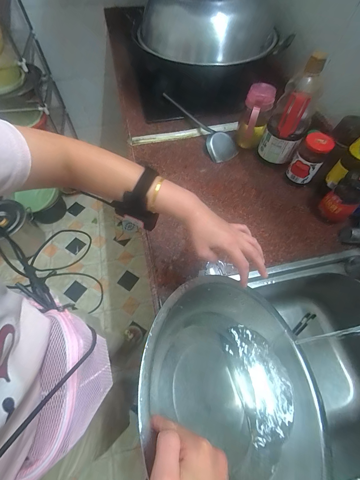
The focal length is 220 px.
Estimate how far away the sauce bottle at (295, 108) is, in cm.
58.5
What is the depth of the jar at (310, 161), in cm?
59.2
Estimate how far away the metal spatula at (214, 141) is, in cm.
74.6
